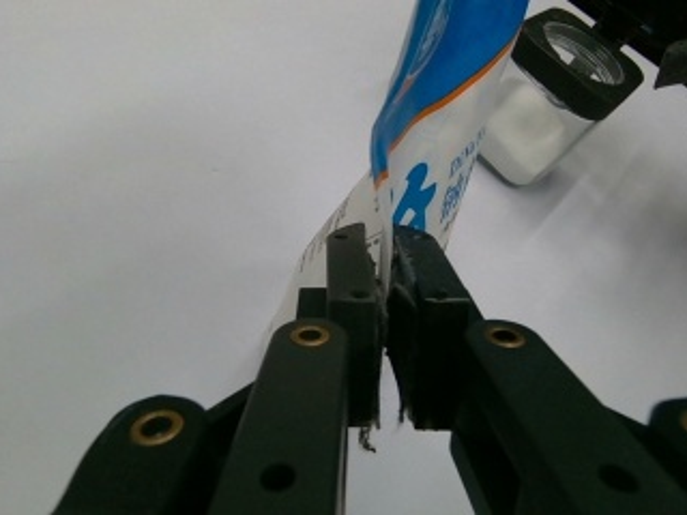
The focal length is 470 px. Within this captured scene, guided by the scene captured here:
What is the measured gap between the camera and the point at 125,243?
0.644ft

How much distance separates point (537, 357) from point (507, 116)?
0.854 feet

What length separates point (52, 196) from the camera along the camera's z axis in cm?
19.6

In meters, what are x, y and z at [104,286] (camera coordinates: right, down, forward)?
(-0.096, 0.012, 0.183)

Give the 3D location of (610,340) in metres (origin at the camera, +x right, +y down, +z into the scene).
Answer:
(0.152, 0.047, 0.269)

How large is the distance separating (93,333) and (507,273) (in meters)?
0.213

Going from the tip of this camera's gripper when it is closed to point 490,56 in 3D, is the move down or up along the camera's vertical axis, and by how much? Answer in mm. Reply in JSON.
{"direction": "up", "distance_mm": 50}

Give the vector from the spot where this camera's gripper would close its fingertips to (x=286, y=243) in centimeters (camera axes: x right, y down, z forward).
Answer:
(-3.5, -1.3, 11.3)

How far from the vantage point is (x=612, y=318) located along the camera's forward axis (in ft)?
0.917

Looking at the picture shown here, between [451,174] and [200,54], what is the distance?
0.221 m

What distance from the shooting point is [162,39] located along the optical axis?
276 millimetres

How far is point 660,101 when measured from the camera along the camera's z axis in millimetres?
494

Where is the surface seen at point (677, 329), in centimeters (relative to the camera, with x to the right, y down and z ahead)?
(21.0, 4.5, 29.7)

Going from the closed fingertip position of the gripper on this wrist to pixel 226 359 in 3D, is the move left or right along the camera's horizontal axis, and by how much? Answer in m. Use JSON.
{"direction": "left", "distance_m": 0.054}

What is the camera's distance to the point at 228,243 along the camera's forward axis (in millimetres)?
215

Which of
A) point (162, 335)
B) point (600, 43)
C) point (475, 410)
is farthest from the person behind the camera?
point (600, 43)

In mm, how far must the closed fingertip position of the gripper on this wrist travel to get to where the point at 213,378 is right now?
96

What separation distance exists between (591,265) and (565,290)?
0.124 ft

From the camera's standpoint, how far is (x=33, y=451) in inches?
5.73

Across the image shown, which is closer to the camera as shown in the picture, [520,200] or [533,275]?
[533,275]

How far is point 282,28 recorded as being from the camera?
0.326 metres

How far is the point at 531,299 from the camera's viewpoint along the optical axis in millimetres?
264

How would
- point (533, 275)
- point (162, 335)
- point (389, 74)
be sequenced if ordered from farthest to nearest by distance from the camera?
1. point (389, 74)
2. point (533, 275)
3. point (162, 335)

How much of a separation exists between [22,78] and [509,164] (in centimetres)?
28.3

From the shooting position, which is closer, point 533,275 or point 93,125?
point 93,125

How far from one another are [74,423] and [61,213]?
0.294ft

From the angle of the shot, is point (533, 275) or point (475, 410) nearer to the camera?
point (475, 410)
